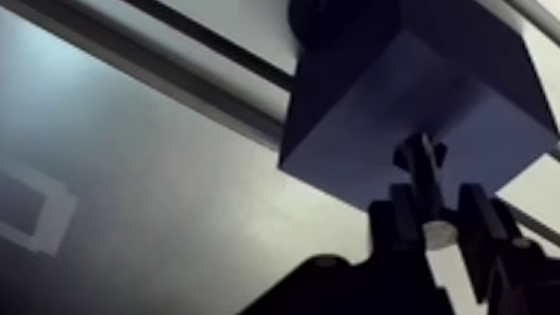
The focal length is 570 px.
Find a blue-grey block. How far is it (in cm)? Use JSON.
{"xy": [416, 68], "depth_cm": 17.6}
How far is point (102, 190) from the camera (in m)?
0.315
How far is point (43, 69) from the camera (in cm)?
25.5
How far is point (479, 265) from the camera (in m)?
0.148
